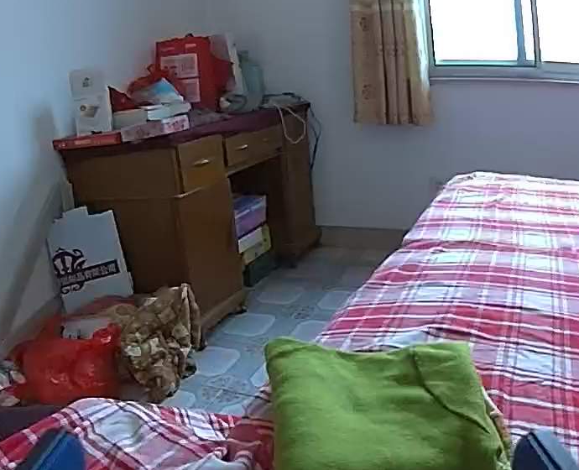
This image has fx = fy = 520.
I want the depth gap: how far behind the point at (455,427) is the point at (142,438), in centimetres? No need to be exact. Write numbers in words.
Nine centimetres.
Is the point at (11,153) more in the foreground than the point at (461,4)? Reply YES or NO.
YES.
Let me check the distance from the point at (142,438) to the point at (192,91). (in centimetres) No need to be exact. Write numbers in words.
Two hundred five centimetres.
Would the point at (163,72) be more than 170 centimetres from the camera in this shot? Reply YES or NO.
YES.
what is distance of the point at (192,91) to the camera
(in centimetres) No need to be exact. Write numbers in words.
Two hundred thirty-one centimetres.
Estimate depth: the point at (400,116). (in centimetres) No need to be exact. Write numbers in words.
Two hundred thirty-eight centimetres.
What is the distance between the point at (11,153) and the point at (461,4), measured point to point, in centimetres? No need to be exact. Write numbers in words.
Two hundred twelve centimetres.
